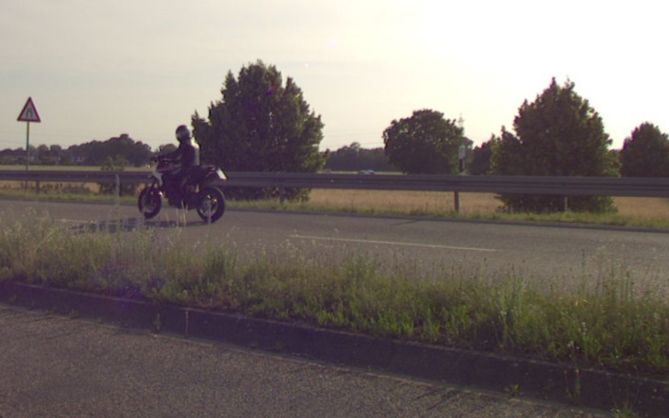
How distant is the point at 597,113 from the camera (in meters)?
34.3

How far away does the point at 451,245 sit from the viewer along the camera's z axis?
12371 mm

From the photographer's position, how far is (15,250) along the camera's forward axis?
870 cm

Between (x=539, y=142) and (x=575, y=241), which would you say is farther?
(x=539, y=142)

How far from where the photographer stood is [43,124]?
24.1m

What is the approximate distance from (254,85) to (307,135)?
2743 millimetres

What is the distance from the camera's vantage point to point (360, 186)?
58.6 feet

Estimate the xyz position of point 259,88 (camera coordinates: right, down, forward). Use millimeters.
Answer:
(-2736, -4253, 30732)

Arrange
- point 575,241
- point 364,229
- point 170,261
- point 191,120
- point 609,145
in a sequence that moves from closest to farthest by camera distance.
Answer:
point 170,261
point 575,241
point 364,229
point 191,120
point 609,145

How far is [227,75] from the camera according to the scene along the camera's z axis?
104 ft

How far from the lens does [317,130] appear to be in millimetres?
31027

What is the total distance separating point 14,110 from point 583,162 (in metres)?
20.3

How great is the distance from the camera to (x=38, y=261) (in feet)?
27.4

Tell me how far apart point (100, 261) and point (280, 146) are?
22475 millimetres

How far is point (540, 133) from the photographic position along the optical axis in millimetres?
33568

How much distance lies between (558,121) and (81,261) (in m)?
27.7

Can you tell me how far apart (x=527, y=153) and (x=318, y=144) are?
8027mm

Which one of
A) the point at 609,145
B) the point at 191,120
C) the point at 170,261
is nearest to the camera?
the point at 170,261

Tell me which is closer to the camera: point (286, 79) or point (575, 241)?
point (575, 241)

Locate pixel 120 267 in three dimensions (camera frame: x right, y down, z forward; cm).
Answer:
(-202, 55, 791)

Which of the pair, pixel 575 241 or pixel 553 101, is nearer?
pixel 575 241

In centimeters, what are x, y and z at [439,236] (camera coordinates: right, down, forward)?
(155, 38, 1359)

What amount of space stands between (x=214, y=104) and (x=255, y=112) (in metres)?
2.12
